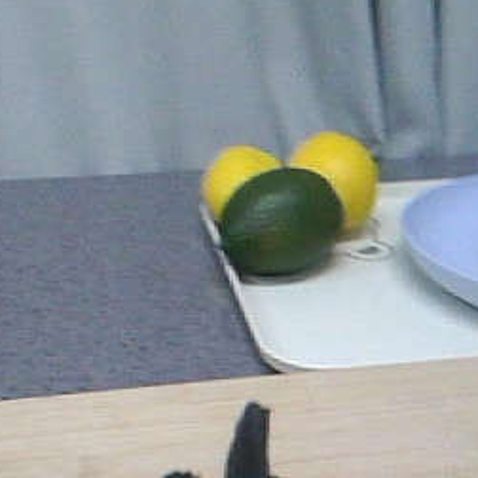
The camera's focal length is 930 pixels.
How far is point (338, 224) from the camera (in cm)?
59.3
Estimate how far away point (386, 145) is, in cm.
82.4
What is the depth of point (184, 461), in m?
0.396
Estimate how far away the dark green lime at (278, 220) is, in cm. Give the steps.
Physical size ≈ 7.4 cm
Endpoints: (222, 220), (340, 220)
Apparent size = 340 - 222 = 118 px
Distance from the camera = focal length × physical size / apparent size = 930 × 7.4 / 118 = 58.3 cm
